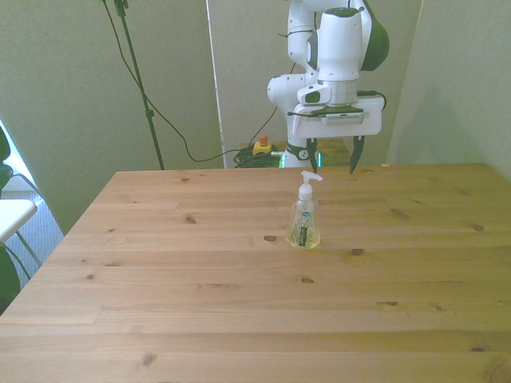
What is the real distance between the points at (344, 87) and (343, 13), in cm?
12.9
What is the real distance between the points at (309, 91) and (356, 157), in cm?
19.0
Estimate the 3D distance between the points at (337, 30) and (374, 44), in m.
0.130
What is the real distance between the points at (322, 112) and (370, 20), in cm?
24.1
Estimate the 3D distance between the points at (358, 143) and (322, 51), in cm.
21.5
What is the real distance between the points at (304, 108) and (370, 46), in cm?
19.3
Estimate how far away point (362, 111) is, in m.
0.675
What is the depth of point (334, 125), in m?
0.688
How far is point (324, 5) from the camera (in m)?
0.793
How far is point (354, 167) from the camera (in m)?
0.737
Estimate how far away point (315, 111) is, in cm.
67.0
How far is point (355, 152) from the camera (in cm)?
72.1
